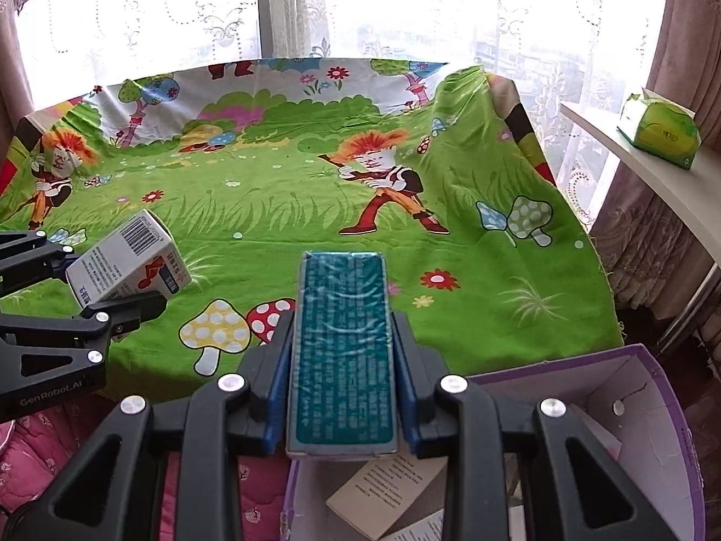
### Give me the depth of the purple-rimmed box at (578, 381). I need it in metres.
0.234 metres from the camera.

### Tell me the distance from the camera to the teal box at (340, 398). I need it in metres.
Approximately 0.082 metres.

### Please determine how far apart the teal box at (340, 398) and the purple-rimmed box at (578, 381) are. I need it in metres.
The distance is about 0.282 metres.

### width of the teal box at (340, 398) (metres)?
Best guess: 0.028 metres.

